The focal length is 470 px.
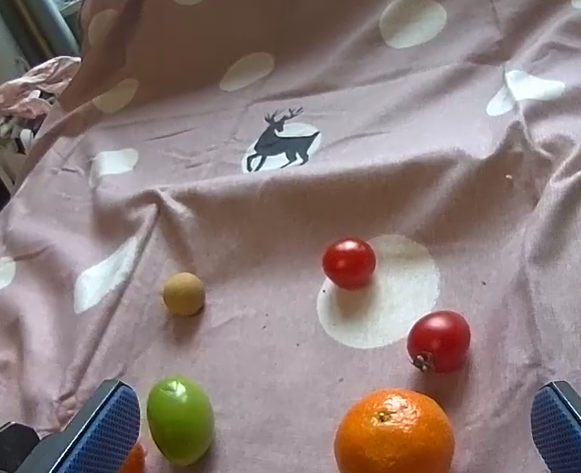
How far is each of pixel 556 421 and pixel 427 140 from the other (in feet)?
0.85

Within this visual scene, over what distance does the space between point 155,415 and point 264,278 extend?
112 mm

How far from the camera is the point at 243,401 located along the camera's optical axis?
23.3 cm

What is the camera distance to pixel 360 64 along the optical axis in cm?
42.8

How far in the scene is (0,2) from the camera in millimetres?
965

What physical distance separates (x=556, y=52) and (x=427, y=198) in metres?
0.21

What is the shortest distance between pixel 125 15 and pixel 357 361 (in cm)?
58.8

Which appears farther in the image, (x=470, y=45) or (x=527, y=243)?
(x=470, y=45)

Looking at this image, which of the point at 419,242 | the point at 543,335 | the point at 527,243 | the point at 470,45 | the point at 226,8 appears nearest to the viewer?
the point at 543,335

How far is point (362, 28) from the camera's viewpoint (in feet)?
1.47

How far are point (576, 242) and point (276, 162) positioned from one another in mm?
243

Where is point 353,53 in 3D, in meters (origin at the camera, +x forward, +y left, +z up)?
(0.438, -0.059, 0.180)

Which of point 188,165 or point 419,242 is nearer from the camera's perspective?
point 419,242

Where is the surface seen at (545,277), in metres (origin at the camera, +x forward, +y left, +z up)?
(0.189, -0.114, -0.018)

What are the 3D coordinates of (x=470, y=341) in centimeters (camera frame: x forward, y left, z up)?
(20.4, -8.3, -4.9)

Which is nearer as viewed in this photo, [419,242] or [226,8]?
[419,242]

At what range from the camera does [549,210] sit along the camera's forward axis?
20.4cm

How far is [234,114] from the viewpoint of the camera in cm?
46.0

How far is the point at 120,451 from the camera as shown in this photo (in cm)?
10.2

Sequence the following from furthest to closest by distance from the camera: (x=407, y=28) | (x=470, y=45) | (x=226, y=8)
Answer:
(x=226, y=8), (x=407, y=28), (x=470, y=45)

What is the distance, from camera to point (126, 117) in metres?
0.56

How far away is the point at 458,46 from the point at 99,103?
0.46 meters

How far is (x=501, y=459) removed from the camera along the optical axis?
15.9cm
